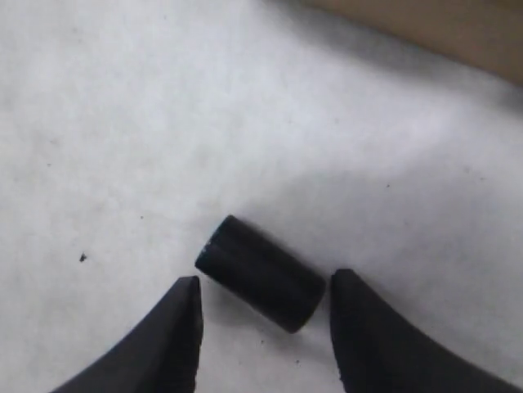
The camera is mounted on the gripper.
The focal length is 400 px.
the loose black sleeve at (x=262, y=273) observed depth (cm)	11.2
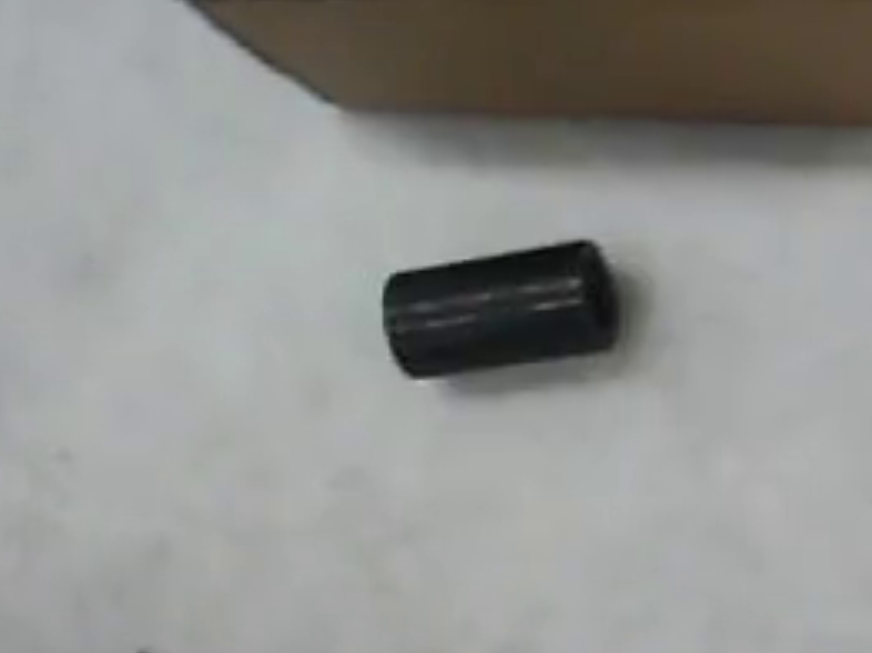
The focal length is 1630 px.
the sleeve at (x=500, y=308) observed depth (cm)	25.1
